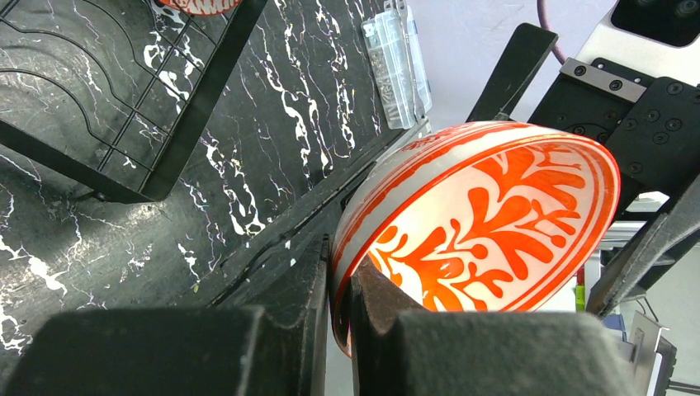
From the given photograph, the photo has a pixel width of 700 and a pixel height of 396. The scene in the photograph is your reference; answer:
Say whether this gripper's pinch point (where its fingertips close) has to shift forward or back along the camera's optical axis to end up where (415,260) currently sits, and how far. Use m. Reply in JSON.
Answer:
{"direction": "forward", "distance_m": 0.027}

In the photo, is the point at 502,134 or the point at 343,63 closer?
the point at 502,134

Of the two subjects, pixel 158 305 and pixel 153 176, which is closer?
pixel 153 176

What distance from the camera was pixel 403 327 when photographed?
0.108 ft

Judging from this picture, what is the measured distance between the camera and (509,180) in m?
0.150

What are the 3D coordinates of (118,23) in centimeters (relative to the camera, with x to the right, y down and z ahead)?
(-18.9, -14.9, 29.5)

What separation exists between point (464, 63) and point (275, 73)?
441mm

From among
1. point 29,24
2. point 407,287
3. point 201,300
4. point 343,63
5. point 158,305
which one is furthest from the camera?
point 343,63

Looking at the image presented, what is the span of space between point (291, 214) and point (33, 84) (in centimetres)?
28.2

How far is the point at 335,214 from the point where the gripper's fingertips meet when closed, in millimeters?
394

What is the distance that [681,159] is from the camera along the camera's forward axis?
181mm

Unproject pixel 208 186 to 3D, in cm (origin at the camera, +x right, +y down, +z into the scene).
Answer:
(-13.8, -1.6, 36.3)

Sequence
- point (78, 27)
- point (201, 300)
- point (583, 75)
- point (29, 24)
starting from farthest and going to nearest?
point (201, 300)
point (78, 27)
point (29, 24)
point (583, 75)

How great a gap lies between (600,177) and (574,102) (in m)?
0.113

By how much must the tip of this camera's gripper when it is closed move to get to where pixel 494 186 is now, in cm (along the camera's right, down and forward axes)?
(6.8, -2.4, 0.6)

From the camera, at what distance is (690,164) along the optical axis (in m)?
0.179

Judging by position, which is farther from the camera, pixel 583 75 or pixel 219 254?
pixel 219 254

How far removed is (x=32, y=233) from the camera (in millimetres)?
248

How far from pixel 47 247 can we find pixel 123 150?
3.63 inches

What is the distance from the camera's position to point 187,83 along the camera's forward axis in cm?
34.7

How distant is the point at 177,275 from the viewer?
13.14 inches

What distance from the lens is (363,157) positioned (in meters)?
0.609

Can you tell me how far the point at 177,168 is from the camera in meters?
0.268

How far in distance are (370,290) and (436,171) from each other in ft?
0.123

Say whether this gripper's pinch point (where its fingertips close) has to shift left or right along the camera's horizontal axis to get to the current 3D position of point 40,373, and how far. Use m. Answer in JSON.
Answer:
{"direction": "left", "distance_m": 0.023}

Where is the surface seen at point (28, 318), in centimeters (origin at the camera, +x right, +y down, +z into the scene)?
(-21.9, 8.2, 24.5)

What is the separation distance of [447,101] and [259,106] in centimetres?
48.8
